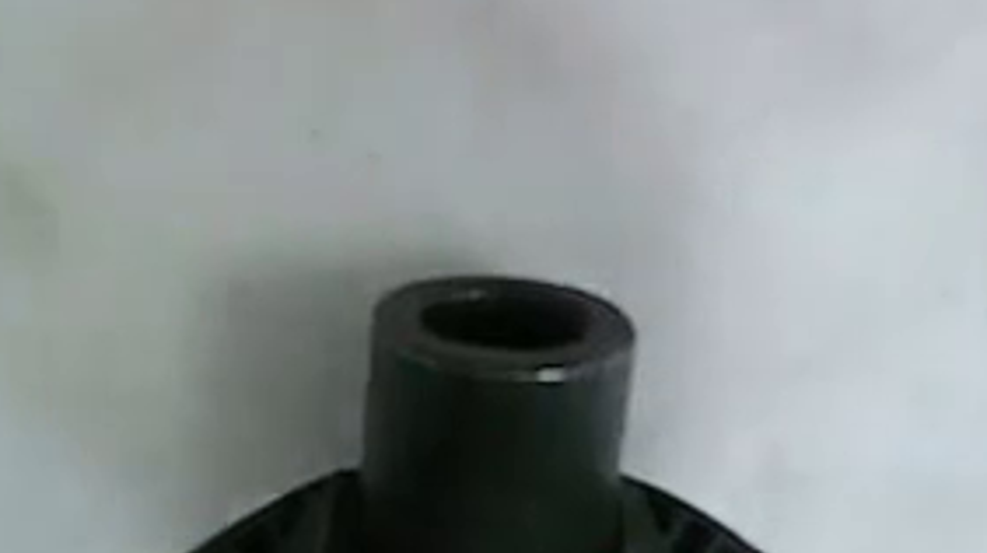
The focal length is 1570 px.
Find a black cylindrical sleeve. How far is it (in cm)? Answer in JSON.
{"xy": [498, 449], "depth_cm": 10.9}
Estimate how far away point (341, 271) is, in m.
0.125
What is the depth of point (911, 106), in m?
0.123
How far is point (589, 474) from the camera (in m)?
0.113
